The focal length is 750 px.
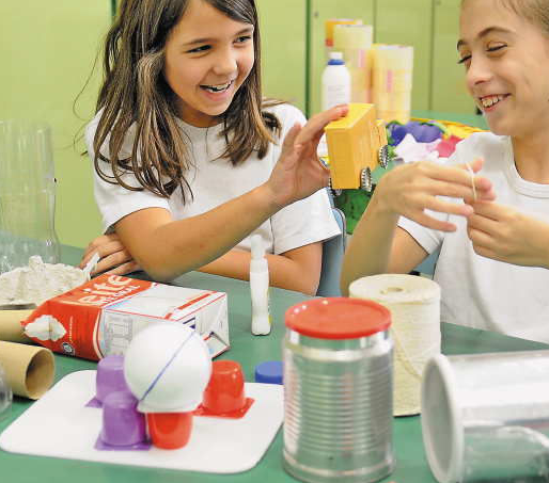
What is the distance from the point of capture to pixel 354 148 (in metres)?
1.10

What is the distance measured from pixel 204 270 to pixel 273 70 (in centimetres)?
215

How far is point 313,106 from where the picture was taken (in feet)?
12.5

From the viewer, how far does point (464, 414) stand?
679mm

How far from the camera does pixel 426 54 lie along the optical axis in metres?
4.79

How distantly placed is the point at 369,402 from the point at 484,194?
0.37m

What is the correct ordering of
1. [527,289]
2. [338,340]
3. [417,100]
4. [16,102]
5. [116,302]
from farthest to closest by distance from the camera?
[417,100]
[16,102]
[527,289]
[116,302]
[338,340]

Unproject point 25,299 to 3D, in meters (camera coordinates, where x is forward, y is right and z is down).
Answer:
(1.20, -0.40, 0.09)

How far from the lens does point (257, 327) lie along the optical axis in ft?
3.73

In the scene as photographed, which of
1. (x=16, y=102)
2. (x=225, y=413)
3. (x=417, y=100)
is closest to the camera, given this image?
(x=225, y=413)

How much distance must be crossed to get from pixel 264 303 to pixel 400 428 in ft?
1.13

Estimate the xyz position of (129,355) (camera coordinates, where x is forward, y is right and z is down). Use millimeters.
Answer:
(782, -150, 118)

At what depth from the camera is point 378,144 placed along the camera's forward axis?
131cm

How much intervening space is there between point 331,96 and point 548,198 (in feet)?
3.81

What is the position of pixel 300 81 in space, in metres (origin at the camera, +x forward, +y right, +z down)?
(3.67, 0.13, -0.79)

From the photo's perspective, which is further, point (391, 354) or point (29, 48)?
point (29, 48)

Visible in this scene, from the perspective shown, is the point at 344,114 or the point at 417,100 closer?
the point at 344,114

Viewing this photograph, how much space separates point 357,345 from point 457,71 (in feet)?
15.3

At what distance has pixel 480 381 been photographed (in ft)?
2.30

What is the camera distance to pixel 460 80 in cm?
506

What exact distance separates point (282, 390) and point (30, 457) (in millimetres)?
307

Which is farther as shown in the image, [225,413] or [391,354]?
[225,413]

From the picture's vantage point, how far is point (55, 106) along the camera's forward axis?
8.48ft
